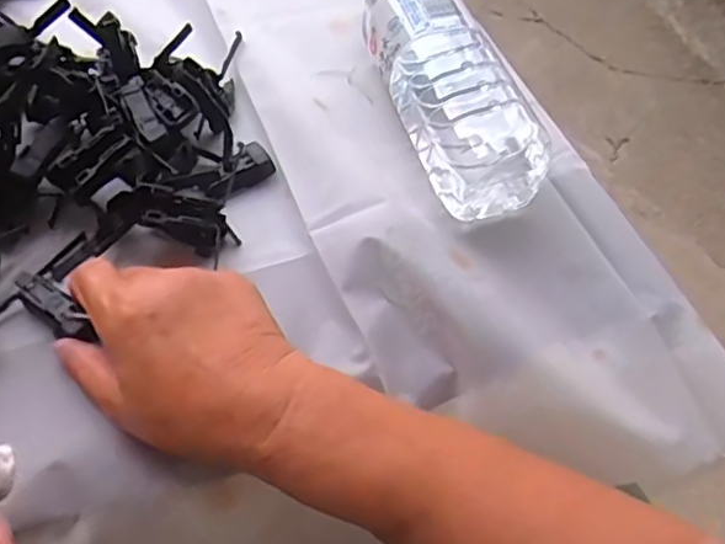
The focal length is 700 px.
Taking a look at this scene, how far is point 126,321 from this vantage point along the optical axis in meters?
0.288

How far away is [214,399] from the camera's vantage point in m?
0.290

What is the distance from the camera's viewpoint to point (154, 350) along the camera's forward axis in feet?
0.943

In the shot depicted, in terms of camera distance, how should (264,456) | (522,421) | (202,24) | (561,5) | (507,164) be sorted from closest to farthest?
(264,456) → (522,421) → (507,164) → (202,24) → (561,5)

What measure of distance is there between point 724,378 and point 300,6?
368 mm

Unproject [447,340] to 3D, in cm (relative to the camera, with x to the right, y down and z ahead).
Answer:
(4.3, 3.5, 36.6)

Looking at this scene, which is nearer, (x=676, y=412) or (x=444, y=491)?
(x=444, y=491)

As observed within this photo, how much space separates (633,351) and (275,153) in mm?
227

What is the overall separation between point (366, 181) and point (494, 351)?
0.393ft

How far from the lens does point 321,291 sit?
1.224ft

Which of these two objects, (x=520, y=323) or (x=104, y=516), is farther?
(x=520, y=323)

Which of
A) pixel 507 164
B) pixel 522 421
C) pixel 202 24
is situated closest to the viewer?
pixel 522 421

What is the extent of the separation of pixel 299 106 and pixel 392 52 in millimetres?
66

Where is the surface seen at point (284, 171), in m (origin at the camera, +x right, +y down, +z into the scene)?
(-0.046, -0.059, 0.410)

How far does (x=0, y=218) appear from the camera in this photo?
0.372 metres

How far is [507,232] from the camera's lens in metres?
0.410

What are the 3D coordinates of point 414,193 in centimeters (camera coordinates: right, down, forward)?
(3.0, -4.6, 41.2)

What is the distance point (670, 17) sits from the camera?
148.4 centimetres

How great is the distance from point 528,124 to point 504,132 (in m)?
0.020

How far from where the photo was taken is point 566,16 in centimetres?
140.7

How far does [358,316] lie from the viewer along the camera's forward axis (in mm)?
360

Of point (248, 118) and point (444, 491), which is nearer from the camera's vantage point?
point (444, 491)

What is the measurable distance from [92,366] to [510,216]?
24.4 centimetres
